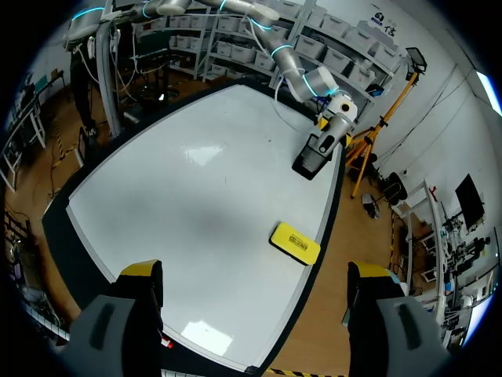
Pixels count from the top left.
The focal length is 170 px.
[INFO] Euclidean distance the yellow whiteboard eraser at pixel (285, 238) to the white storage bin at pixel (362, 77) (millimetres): 1947
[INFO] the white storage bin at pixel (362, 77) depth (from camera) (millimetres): 1185
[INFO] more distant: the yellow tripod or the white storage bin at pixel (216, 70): white storage bin
